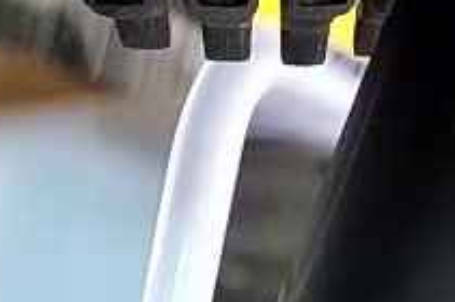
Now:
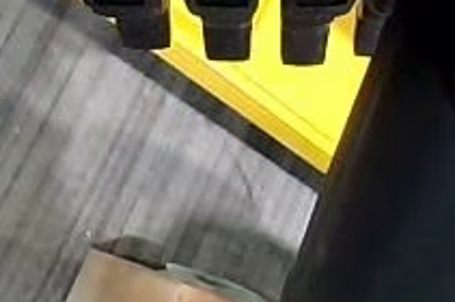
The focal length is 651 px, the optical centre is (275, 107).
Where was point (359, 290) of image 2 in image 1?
on the gripper
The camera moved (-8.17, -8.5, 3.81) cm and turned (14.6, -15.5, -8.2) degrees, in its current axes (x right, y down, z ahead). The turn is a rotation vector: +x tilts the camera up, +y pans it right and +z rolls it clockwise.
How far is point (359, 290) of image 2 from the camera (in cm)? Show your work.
Match in image 1: it moves with the camera, so can't triangulate
Depth ≈ 6.4 cm
